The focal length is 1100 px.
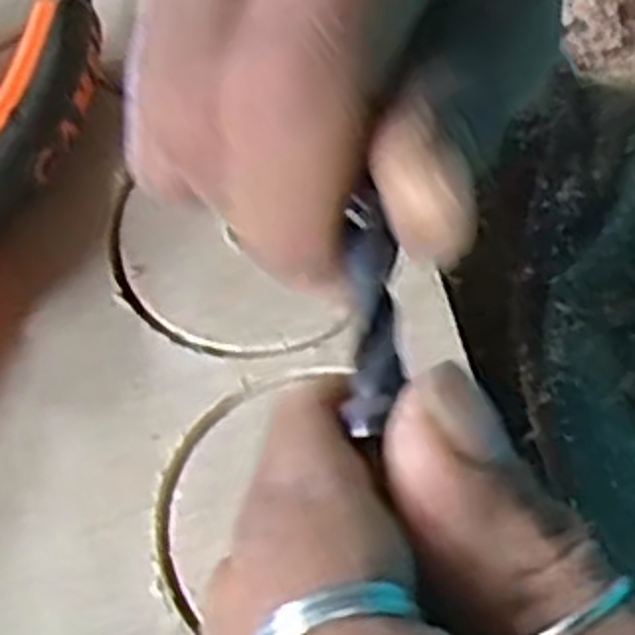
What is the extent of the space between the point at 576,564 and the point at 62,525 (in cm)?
12.2

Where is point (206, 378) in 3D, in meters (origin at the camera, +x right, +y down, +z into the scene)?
(-0.024, 0.013, 0.235)

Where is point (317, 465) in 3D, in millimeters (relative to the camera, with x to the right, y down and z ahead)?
(0, 18, 134)

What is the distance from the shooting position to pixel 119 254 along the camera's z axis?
9.91 inches

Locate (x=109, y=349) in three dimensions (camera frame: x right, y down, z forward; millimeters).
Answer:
(-45, 7, 240)

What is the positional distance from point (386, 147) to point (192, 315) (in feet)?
0.334

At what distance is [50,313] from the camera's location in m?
0.244

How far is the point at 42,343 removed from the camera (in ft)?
0.790

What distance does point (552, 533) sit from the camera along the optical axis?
0.438ft

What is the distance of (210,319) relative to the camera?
0.797ft

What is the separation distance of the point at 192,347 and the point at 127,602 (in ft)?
0.187

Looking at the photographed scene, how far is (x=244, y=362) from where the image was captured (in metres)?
0.237

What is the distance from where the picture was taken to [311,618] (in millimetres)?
119

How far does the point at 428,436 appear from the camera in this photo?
0.444 ft

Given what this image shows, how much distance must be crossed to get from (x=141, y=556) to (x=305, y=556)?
3.92 inches

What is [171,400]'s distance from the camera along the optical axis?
23.3 cm

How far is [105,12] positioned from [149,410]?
11.3 centimetres
